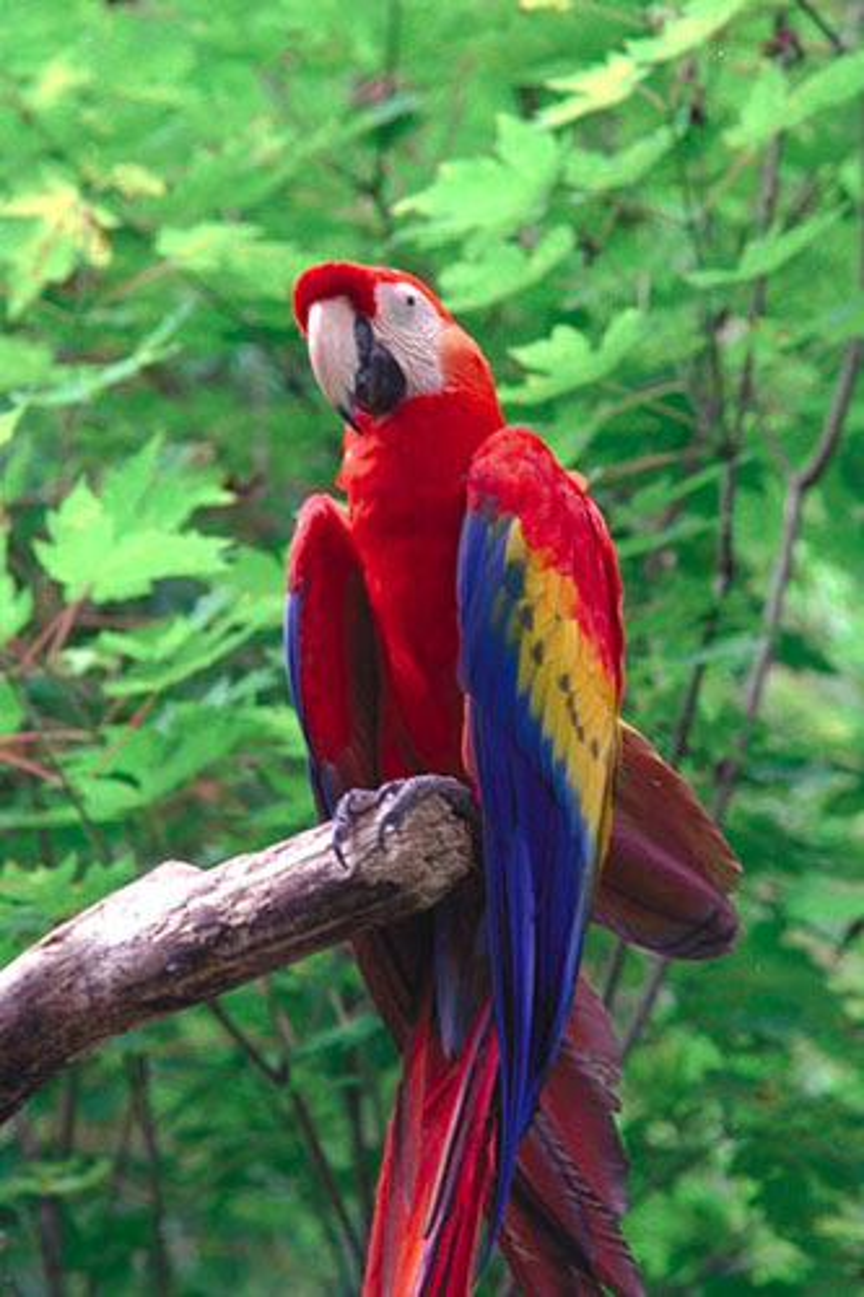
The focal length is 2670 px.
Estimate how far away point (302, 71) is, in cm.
204.8
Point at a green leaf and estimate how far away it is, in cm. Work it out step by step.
Position in the image: (131, 530)
Edges: (45, 566), (227, 494)
Size in pixels = √((227 - 45)² + (566 - 494)²) = 196 px
Real size ≈ 11.5 cm
Distance = focal length × real size / size in pixels = 2670 × 11.5 / 196 = 156.7 cm
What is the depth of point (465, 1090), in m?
1.454
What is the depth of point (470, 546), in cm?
145.6
